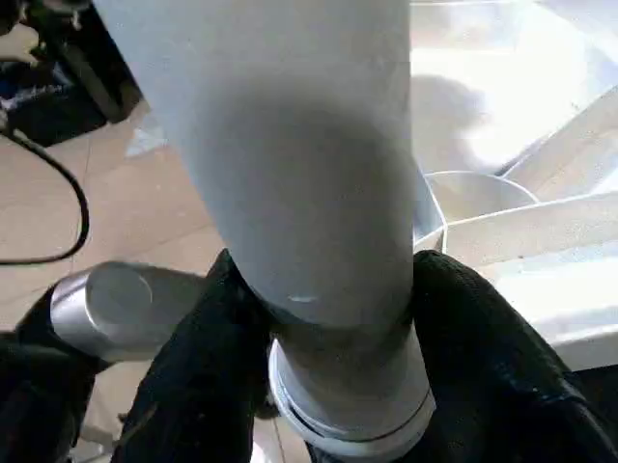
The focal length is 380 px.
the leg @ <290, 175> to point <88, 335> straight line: 11.4 in
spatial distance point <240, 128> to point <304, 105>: 0.4 in
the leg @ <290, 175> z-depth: 2.7 in
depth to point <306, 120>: 2.4 in
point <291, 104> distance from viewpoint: 2.4 in
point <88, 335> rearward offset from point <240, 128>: 8.9 in
